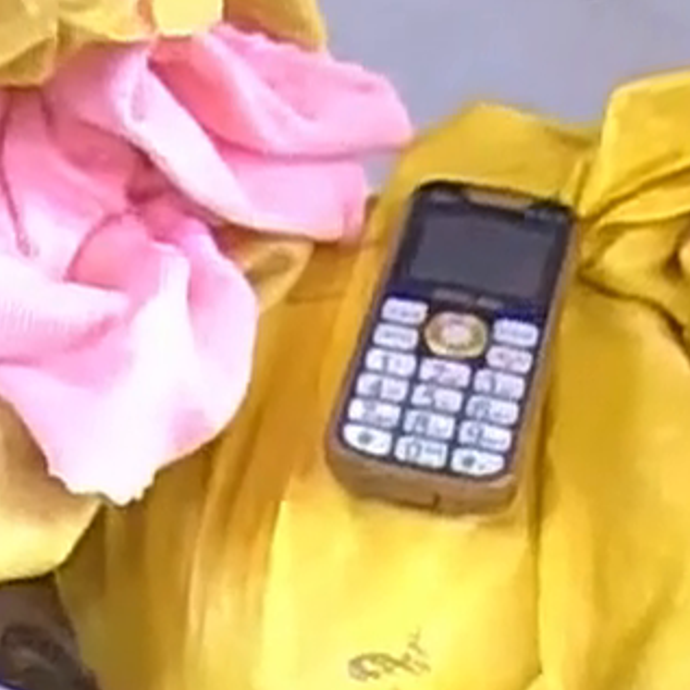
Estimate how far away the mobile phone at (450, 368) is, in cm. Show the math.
Edge pixels: (498, 190), (410, 506)
True size across the line of sight ≈ 10.1 cm
Size in pixels = √((498 - 410)² + (506 - 190)²) = 328 px
Focal length ≈ 1690 px
Distance = focal length · true size / size in pixels = 1690 · 10.1 / 328 = 52.0 cm
